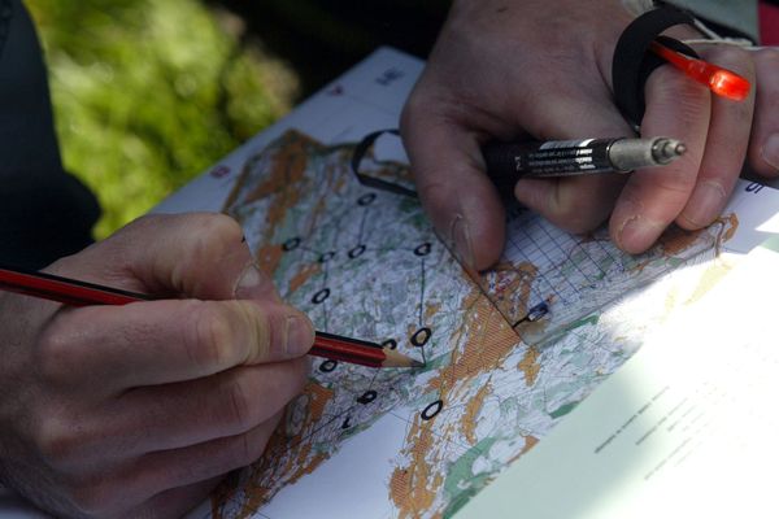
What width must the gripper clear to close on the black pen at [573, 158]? ~0.4 inches.
